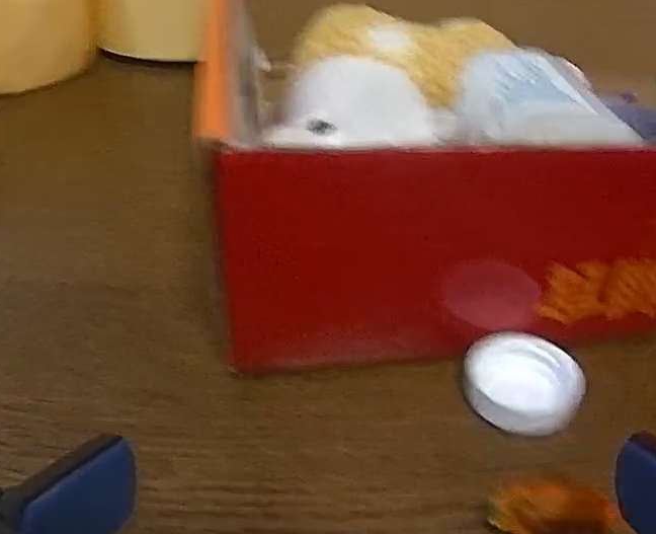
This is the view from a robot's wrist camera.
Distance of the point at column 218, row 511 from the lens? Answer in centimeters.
About 17.3 cm

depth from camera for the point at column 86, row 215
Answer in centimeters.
About 28.0 cm

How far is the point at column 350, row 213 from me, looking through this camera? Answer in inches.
About 7.0 in

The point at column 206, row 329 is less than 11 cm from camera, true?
No

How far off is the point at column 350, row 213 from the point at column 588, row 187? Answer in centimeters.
About 6.0 cm

